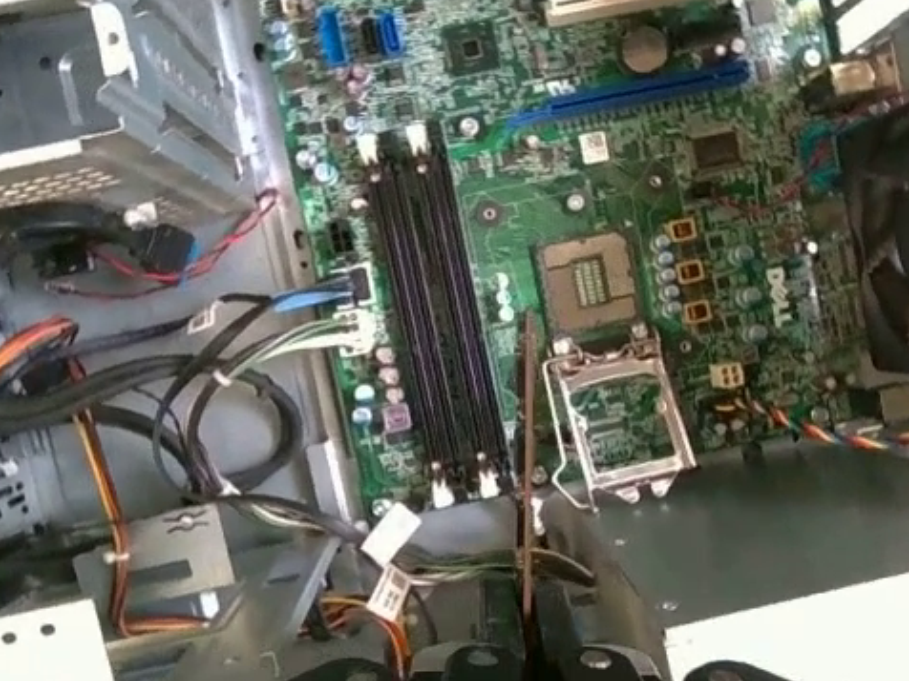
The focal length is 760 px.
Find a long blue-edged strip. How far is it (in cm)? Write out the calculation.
Position in the image: (724, 77)
Edge pixels: (513, 117), (751, 71)
Size in the image = √((751 - 513)² + (117 - 71)²) = 242 px
Actual size ≈ 10.5 cm
Depth = focal length × actual size / size in the image = 760 × 10.5 / 242 = 33.0 cm
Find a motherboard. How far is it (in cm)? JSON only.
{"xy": [550, 117], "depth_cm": 32.9}
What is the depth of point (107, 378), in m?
0.282
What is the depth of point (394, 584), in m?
0.307
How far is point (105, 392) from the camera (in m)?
0.279
